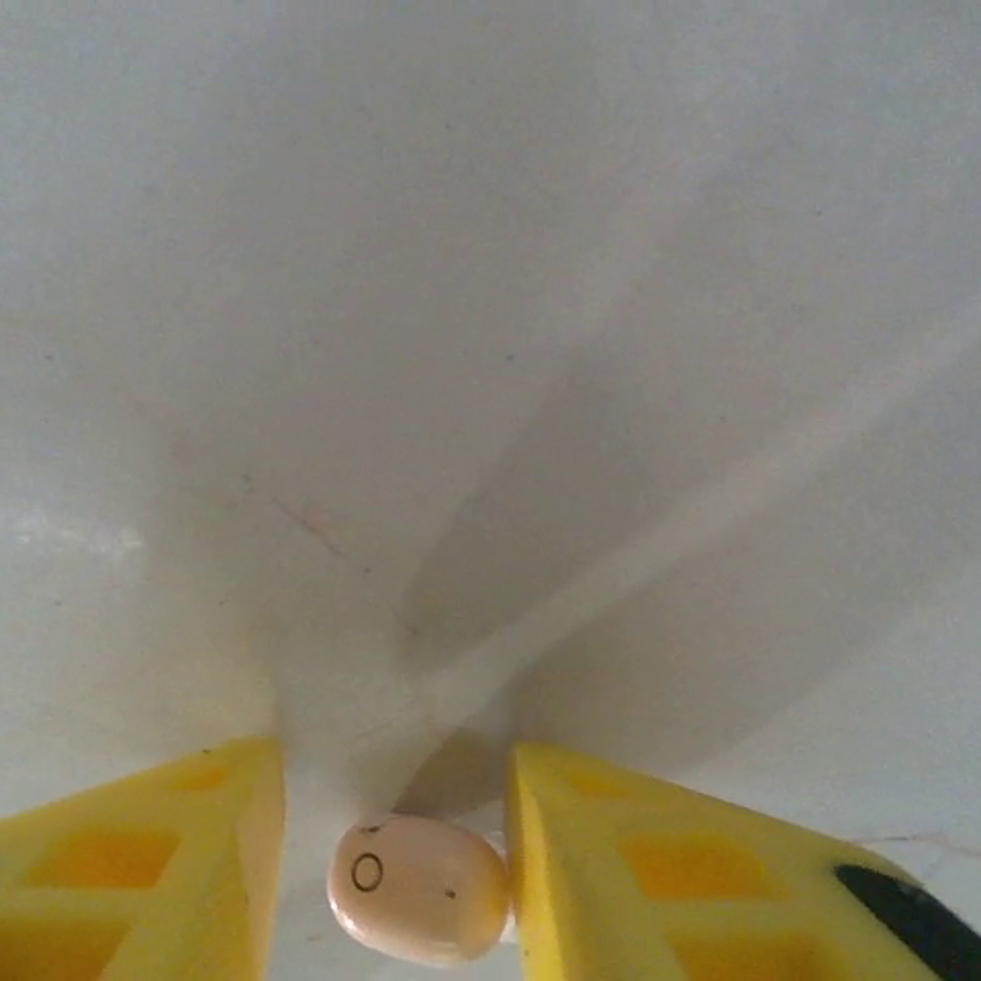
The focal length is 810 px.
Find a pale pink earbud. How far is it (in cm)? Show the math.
Location: (419, 890)
Edges: (332, 860), (510, 920)
Size in pixels = √((510 − 332)² + (920 − 860)²) = 188 px
Physical size ≈ 2.1 cm
Distance = focal length × physical size / size in pixels = 810 × 2.1 / 188 = 9.0 cm
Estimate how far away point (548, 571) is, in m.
0.086
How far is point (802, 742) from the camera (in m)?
0.094
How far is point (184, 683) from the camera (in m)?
0.093
